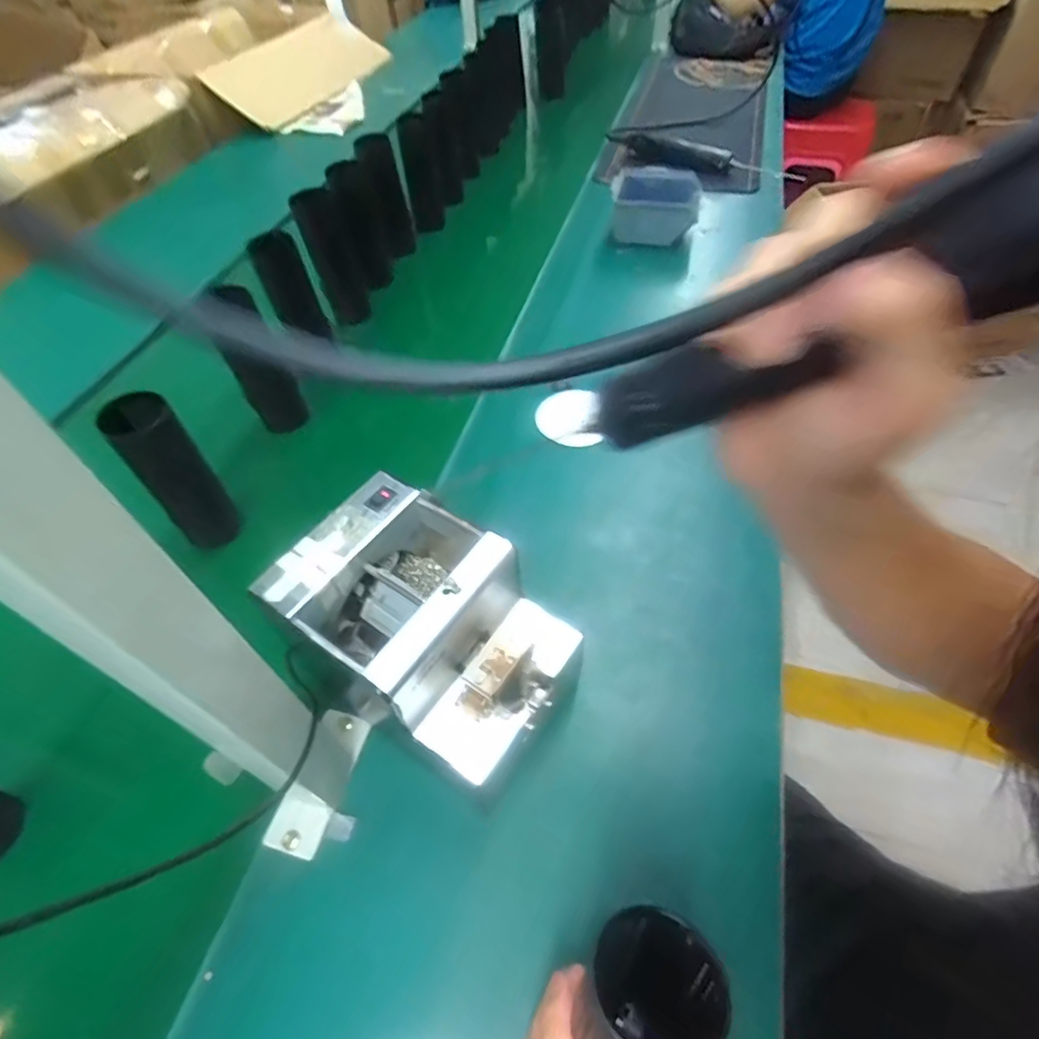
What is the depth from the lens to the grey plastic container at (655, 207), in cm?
99.4
